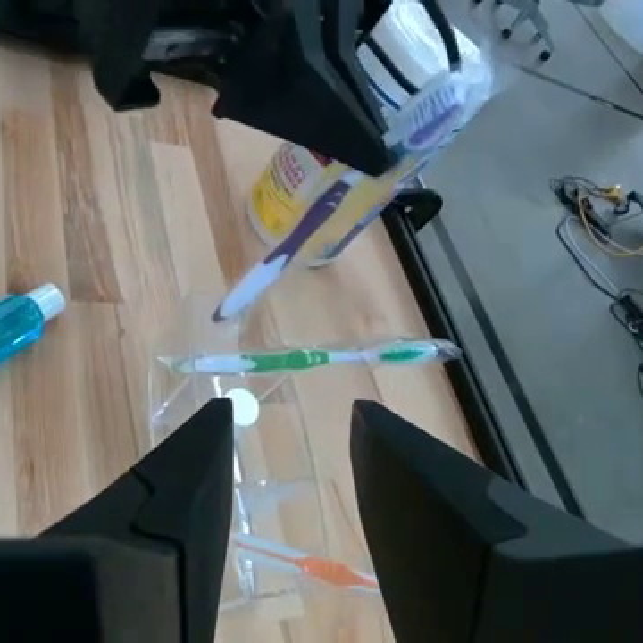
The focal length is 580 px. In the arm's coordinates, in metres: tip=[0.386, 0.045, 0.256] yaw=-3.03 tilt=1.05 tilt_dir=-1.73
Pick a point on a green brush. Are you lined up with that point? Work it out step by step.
Green brush: at (309, 359)
Where the gripper would land if lowered straight down: (38, 628)
Gap right in the image ≈ 0.115 m
Gap up in the image ≈ 0.141 m
Image right, in the arm's axes = (cos(yaw), sin(yaw)) = (cos(-3.03), sin(-3.03)) = (-0.994, -0.111)
Image up, in the arm's axes = (-sin(yaw), cos(yaw)) = (0.111, -0.994)
Move = gap right × image right + gap up × image up = 0.115 × (-0.994, -0.111) + 0.141 × (0.111, -0.994) = (-0.099, -0.153) m
New position = tip + move = (0.386, 0.045) + (-0.099, -0.153) = (0.287, -0.108) m
Length of the move = √((-0.099)² + (-0.153)²) = 0.182 m
Lined up (within 0.02 m)? 0.182 ≥ 0.02, so no
